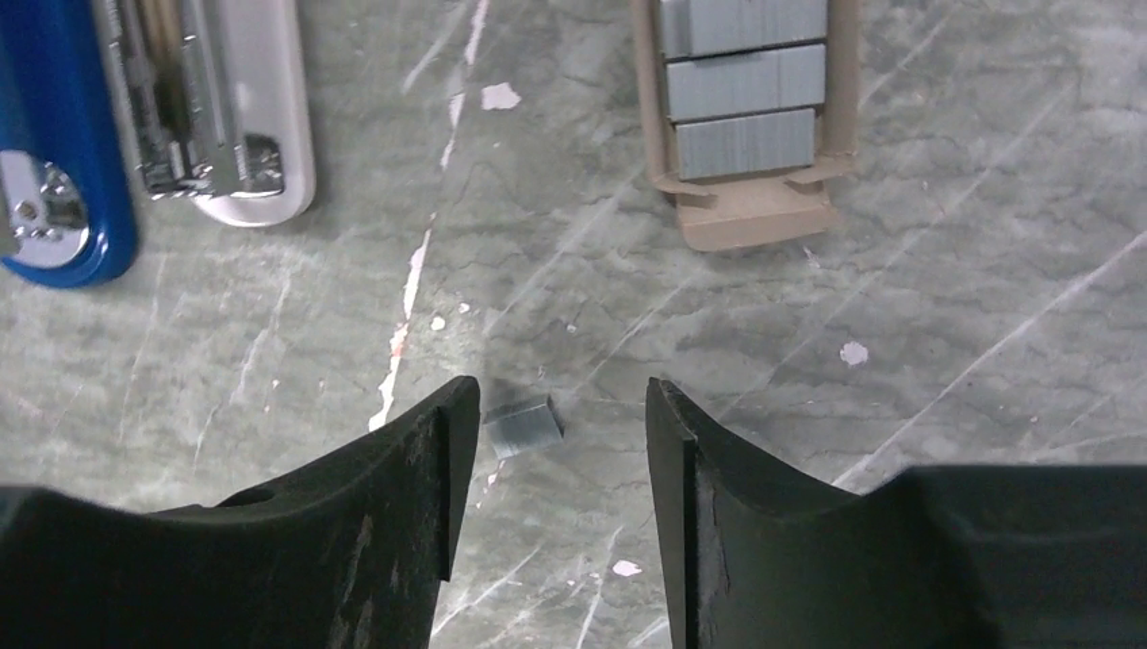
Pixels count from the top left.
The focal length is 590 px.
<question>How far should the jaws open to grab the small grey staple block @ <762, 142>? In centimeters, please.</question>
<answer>Somewhere near 1.2 cm.</answer>
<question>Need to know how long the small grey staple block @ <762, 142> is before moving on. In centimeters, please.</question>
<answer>I make the small grey staple block @ <762, 142> about 3.0 cm.</answer>
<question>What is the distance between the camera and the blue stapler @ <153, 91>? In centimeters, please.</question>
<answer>11.4 cm or so.</answer>
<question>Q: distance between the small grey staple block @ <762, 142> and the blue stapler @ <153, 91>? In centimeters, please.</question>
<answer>~12.7 cm</answer>
